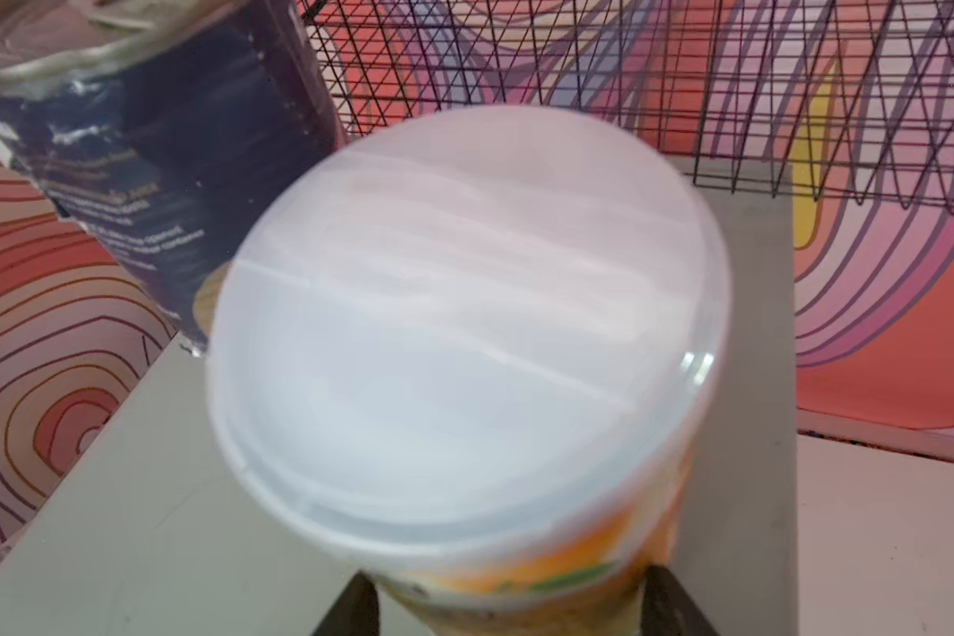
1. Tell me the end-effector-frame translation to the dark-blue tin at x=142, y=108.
7.0 cm left, 7.0 cm up and 5.0 cm forward
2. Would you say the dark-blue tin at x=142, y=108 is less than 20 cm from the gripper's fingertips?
yes
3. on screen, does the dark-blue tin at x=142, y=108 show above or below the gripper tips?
above
